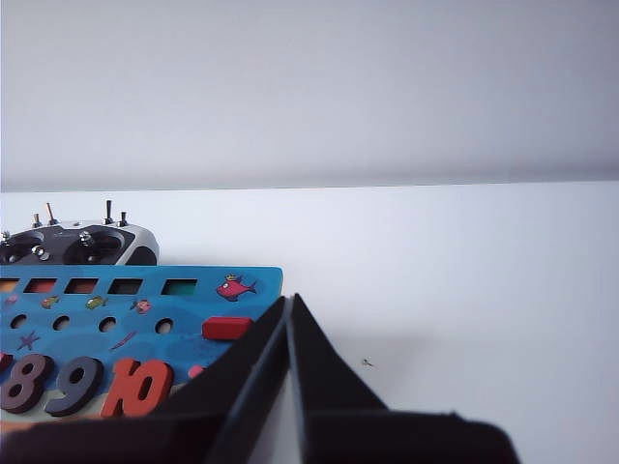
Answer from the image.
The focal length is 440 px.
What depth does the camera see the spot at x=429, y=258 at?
About 43.7 centimetres from the camera.
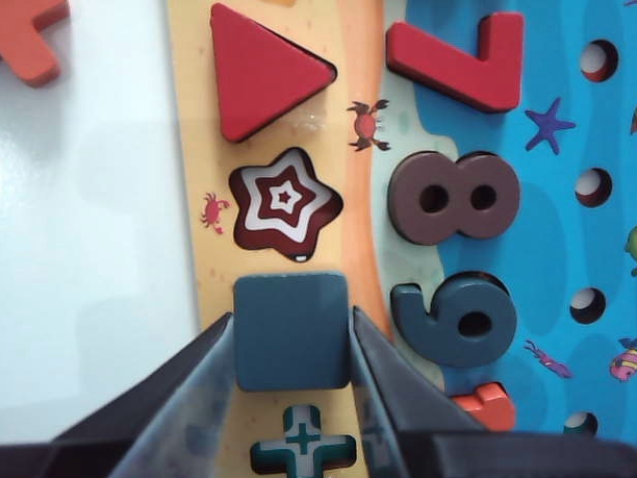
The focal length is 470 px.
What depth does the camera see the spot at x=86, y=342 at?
About 14.1 centimetres from the camera.
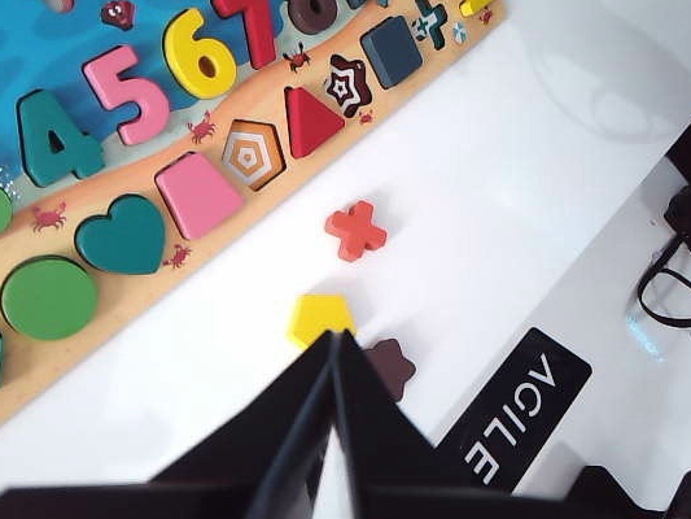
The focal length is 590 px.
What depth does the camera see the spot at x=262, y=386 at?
About 28.5 centimetres from the camera.
